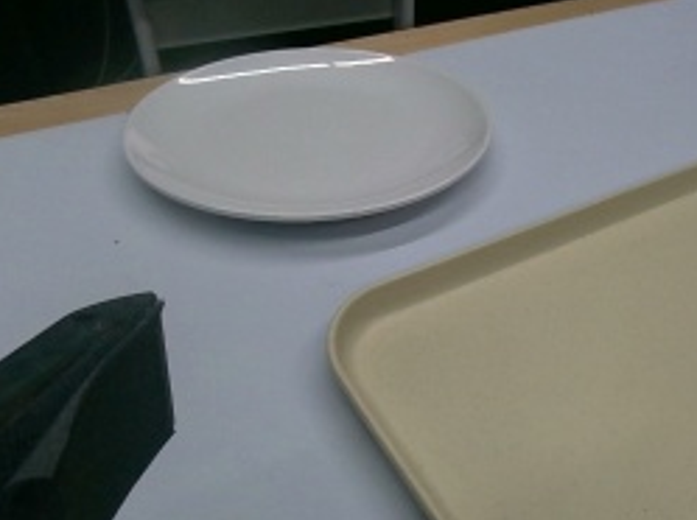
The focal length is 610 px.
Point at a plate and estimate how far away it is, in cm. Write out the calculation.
Position in the image: (309, 135)
Edges: (124, 134), (488, 134)
Size in the image = 488 − 124 = 364 px
Actual size ≈ 20.0 cm
Depth = focal length × actual size ÷ size in the image = 610 × 20.0 ÷ 364 = 33.5 cm
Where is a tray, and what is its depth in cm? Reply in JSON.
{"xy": [552, 362], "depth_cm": 23.0}
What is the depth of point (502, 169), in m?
0.335
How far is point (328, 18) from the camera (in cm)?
165.6
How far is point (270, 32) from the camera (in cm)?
160.0
